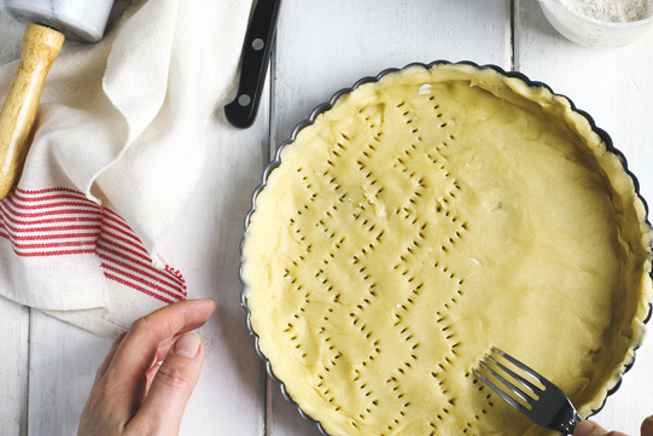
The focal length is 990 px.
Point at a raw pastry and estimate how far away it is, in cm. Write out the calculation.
Pixel: (444, 263)
Endpoints: (274, 365), (618, 162)
Apparent span = sqrt((618 - 274)^2 + (365 - 162)^2) = 399 px
True span ≈ 24.2 cm
Distance = focal length * true span / apparent span = 990 * 24.2 / 399 = 60.0 cm
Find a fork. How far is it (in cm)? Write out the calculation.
Pixel: (528, 391)
Endpoints: (482, 359), (575, 425)
Apparent span = sqrt((575 - 482)^2 + (425 - 359)^2) = 114 px
True span ≈ 6.5 cm
Distance = focal length * true span / apparent span = 990 * 6.5 / 114 = 56.4 cm
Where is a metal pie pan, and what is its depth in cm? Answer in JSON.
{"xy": [275, 162], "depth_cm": 58.4}
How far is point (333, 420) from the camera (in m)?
0.586
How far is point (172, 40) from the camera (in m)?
0.591
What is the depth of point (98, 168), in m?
0.581
